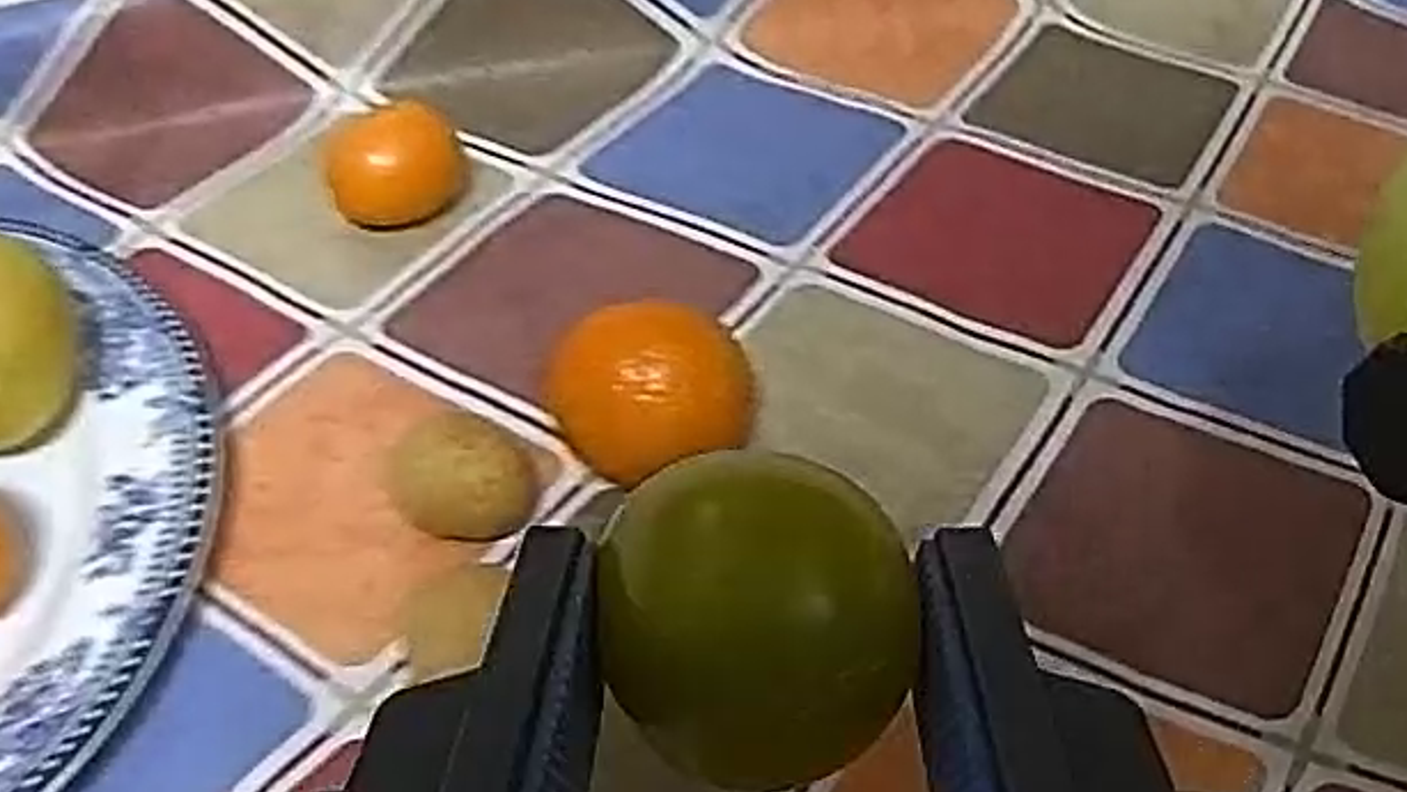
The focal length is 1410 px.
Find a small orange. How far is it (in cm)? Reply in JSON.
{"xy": [650, 386], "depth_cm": 26.7}
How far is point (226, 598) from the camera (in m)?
0.258
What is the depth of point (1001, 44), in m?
0.434
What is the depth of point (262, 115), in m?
0.395
